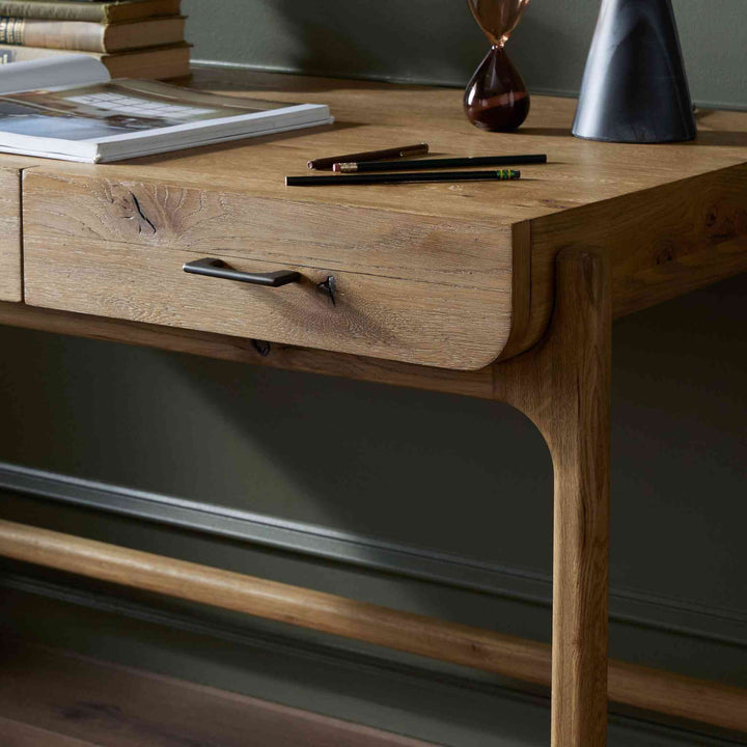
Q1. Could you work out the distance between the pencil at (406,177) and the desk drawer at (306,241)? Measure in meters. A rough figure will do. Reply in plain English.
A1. Somewhere around 0.1 m.

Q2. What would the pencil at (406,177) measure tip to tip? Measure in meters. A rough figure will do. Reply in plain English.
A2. I'd say 0.2 m.

